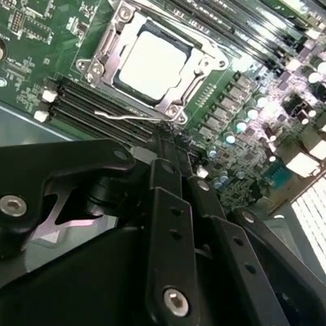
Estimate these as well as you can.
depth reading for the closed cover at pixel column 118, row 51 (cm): 24
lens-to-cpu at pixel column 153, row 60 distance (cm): 24
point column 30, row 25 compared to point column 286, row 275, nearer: point column 286, row 275
